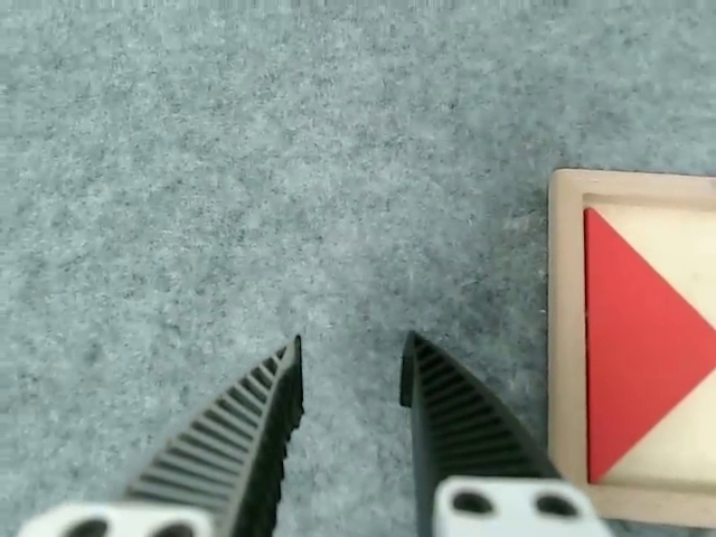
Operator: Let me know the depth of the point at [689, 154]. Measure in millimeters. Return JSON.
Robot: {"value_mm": 171}
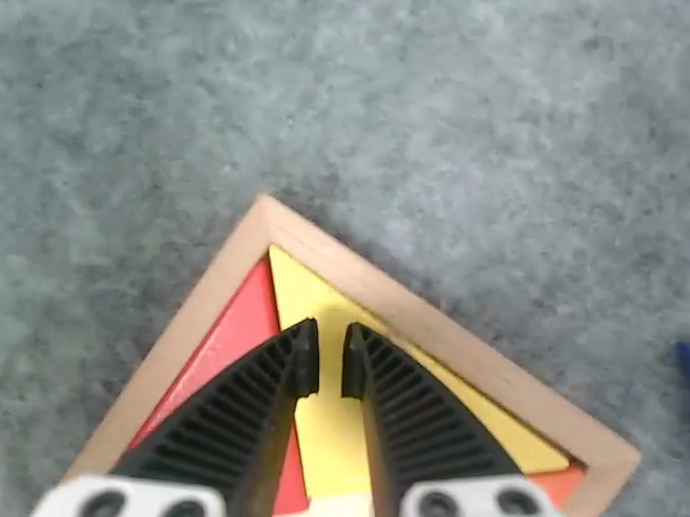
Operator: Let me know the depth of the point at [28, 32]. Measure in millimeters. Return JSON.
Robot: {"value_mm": 140}
